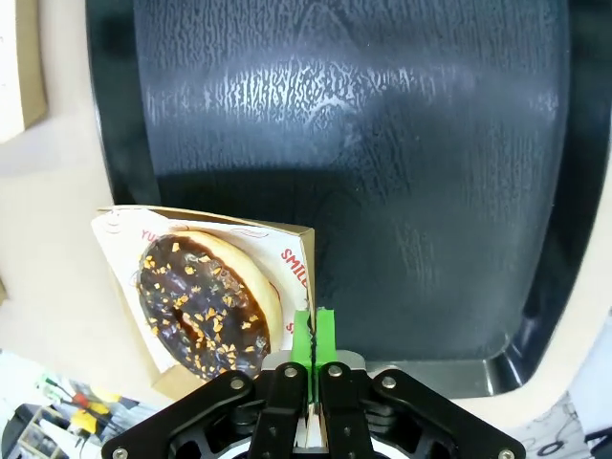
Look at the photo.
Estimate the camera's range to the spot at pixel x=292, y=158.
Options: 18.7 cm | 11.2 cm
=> 18.7 cm
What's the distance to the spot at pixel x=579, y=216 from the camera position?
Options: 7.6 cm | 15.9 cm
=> 15.9 cm
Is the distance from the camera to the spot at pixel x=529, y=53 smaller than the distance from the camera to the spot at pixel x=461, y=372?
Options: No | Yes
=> Yes
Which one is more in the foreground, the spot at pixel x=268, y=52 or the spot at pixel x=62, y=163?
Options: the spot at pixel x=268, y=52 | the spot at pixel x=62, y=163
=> the spot at pixel x=268, y=52
